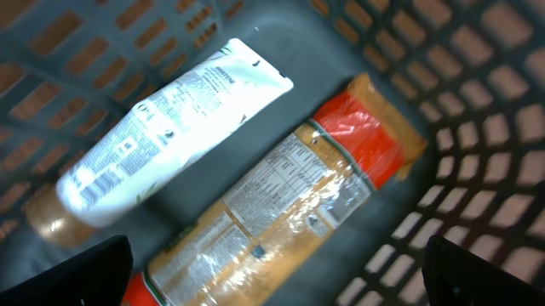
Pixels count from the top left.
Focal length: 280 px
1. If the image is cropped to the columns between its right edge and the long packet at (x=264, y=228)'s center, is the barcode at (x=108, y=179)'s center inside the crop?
no
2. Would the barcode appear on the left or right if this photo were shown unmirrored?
left
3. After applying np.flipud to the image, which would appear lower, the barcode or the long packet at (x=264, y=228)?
the barcode
